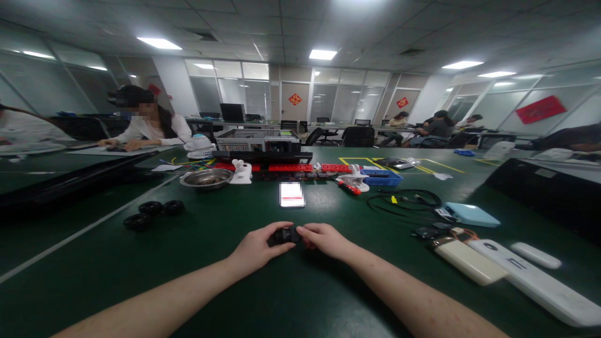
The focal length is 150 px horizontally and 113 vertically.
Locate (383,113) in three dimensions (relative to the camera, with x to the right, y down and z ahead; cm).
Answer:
(339.0, -306.8, 581.7)

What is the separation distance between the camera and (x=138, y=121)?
3.908ft

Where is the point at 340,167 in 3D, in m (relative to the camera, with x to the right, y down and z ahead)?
(0.190, -0.022, 0.664)

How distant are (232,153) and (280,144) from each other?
0.306 meters

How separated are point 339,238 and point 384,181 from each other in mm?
440

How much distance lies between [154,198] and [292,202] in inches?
17.54

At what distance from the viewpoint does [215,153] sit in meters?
0.589

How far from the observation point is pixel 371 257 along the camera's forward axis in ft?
0.755

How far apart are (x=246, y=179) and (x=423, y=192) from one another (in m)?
0.693

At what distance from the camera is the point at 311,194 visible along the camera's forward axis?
20.54 inches

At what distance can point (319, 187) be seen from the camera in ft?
1.908

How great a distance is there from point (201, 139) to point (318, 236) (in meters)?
0.893

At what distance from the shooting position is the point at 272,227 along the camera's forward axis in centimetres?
27.1

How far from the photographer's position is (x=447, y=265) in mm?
295

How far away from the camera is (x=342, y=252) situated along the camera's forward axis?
23.7cm

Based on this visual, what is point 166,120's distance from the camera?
3.937ft

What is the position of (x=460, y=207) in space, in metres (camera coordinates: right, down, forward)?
(0.507, 0.149, 0.455)

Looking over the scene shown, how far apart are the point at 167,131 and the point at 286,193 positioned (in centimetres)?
135.9
